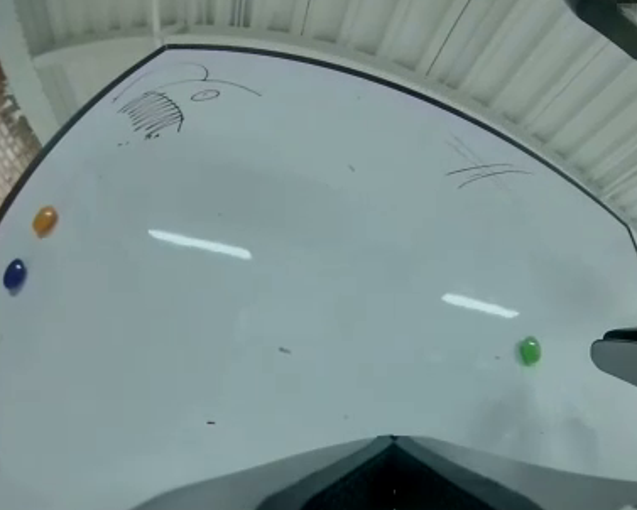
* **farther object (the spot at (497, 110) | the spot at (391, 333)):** the spot at (497, 110)
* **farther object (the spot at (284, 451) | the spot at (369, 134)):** the spot at (369, 134)
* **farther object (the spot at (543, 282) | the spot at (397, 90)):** the spot at (397, 90)
